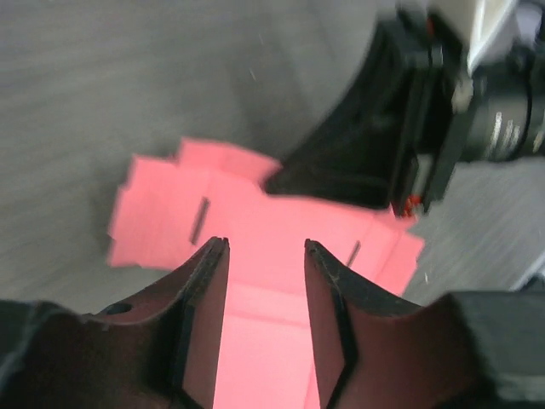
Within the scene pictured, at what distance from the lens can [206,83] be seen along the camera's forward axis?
25.6cm

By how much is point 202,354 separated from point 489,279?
0.44 meters

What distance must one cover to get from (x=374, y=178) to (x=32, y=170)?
20.7cm

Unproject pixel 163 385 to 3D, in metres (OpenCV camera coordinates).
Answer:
(-0.021, 0.035, 0.065)

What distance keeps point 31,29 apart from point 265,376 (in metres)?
0.29

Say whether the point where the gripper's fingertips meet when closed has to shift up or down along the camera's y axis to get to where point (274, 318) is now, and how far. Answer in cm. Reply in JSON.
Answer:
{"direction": "down", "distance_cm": 7.0}

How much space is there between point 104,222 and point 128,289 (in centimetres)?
4.7

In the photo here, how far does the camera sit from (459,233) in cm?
39.1

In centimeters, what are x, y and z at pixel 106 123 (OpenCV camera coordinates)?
(-11.1, -5.5, 22.2)

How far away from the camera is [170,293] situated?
3.33 inches

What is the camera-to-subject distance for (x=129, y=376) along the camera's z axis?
52 mm

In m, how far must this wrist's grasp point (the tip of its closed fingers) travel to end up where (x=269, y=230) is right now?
0.10

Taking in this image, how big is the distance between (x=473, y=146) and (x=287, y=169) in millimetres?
101

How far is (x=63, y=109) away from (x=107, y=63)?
0.142 ft

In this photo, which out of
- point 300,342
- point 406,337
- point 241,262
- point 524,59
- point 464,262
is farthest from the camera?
point 464,262

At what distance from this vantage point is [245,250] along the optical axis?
248 mm

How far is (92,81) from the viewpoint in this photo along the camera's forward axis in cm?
21.9

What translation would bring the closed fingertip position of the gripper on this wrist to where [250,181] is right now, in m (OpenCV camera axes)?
(-0.012, -0.035, 0.074)

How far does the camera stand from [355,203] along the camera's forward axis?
0.21 meters

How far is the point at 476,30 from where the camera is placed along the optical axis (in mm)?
133

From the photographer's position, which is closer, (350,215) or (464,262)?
(350,215)

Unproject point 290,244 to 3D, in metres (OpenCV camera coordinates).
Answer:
(0.013, 0.029, 0.255)

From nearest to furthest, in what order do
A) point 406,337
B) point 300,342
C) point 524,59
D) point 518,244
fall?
1. point 406,337
2. point 524,59
3. point 300,342
4. point 518,244

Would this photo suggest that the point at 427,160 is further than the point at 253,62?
No

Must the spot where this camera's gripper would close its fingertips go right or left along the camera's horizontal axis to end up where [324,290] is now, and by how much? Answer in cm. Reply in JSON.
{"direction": "right", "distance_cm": 1.8}

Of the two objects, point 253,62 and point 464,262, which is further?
point 464,262

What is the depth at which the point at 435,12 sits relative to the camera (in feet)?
0.52
